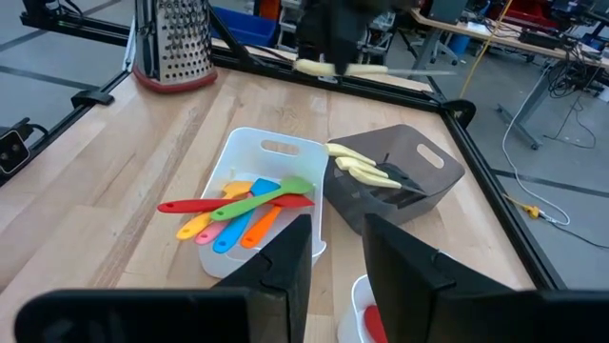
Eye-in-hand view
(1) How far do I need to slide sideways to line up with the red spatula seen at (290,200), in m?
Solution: left by 0.031 meters
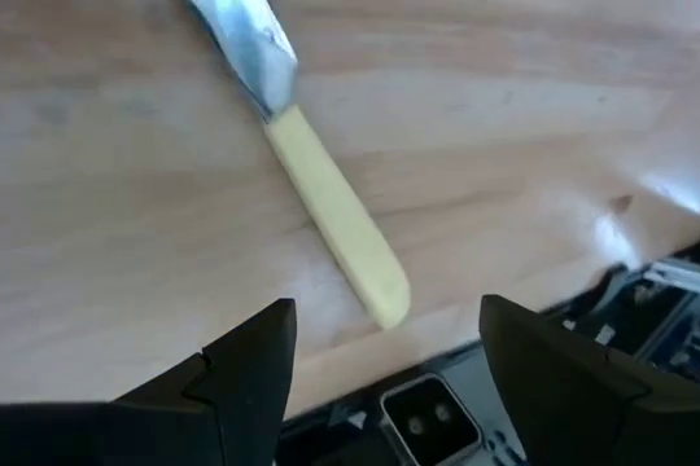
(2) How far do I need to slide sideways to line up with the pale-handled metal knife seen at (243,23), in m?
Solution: left by 0.032 meters
